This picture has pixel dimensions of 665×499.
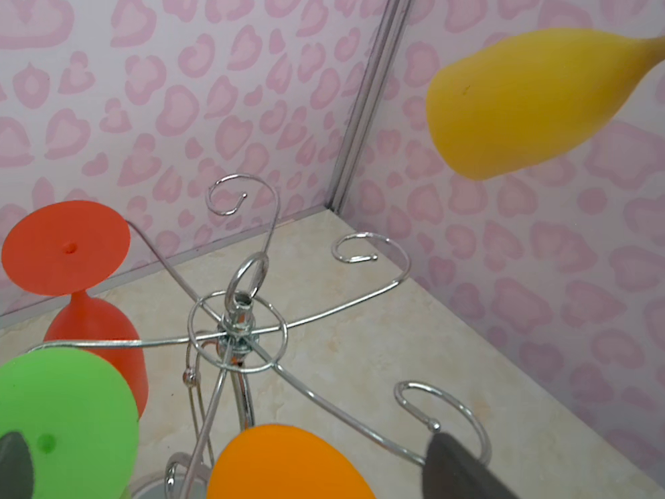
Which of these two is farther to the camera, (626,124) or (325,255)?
(325,255)

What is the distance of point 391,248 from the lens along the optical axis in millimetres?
977

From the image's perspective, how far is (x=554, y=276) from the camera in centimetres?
79.6

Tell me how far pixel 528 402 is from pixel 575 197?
28.2cm

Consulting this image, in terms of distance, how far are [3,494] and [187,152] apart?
0.623 meters

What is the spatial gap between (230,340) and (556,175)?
643 millimetres

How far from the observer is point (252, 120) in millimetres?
714

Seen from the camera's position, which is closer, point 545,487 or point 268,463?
point 268,463

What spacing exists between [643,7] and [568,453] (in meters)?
0.533

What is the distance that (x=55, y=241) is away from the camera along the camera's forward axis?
0.249 meters

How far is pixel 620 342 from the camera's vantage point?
0.767 meters

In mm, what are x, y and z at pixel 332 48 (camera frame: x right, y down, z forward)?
(-4, -318, 753)

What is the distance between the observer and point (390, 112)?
0.883 metres

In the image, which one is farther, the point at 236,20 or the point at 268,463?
the point at 236,20

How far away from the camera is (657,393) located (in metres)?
0.758

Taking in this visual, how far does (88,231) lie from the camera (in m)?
0.259

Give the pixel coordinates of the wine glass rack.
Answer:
(236, 333)

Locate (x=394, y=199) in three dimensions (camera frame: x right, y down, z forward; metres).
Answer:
(0.109, -0.096, 0.936)
